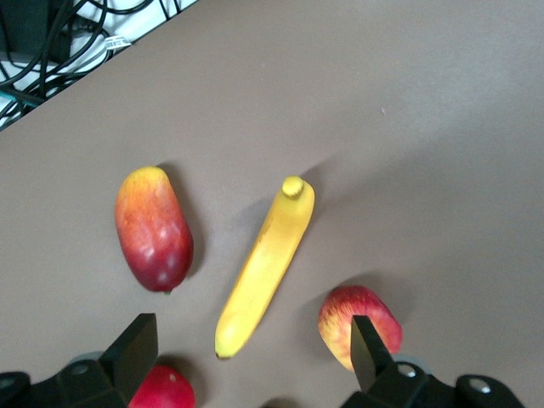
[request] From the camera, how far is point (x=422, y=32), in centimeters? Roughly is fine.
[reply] about 32 cm
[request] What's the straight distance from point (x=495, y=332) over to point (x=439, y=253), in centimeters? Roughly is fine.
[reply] about 10 cm
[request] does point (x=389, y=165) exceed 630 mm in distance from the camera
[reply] no
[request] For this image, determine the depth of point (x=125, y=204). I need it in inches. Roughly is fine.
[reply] about 12 in
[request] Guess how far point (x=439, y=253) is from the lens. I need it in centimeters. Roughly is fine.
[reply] about 33 cm
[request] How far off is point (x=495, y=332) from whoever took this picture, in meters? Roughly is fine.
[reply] about 0.33 m
